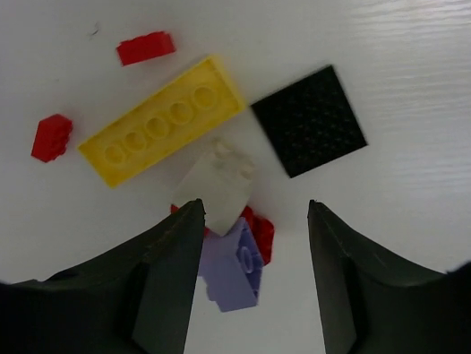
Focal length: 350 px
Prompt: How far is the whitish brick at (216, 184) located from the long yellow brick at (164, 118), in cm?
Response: 5.0 centimeters

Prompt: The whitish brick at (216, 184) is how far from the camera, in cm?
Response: 16.9 centimeters

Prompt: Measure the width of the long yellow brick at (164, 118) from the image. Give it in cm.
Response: 3.2 centimeters

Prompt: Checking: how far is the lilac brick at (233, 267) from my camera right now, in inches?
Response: 6.2 inches

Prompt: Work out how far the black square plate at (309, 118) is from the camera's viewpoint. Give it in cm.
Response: 18.9 centimeters

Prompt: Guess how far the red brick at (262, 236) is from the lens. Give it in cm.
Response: 19.4 centimeters

